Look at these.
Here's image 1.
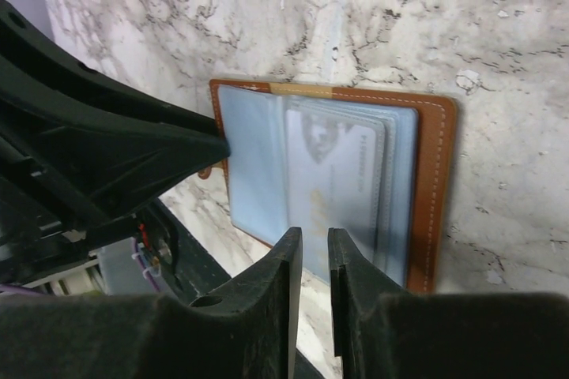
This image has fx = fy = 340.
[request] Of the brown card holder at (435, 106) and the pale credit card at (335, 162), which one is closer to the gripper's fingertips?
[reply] The pale credit card.
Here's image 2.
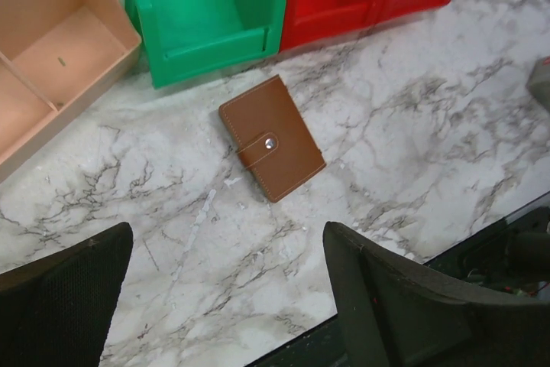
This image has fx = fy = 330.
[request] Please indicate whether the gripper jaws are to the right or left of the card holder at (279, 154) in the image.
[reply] Left.
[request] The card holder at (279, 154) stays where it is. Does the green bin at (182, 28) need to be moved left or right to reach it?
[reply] Right.
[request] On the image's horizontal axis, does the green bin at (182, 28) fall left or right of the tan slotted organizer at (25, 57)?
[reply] Right.
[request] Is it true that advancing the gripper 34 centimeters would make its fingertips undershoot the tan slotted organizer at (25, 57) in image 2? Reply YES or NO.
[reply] NO.
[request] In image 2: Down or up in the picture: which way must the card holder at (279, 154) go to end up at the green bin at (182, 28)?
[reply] Up.
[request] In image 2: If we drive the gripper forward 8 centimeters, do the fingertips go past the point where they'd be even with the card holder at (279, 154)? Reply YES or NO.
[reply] NO.
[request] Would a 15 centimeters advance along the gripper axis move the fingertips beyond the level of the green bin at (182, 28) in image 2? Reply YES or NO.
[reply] NO.
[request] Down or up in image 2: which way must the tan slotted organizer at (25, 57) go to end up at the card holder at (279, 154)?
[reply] Down.
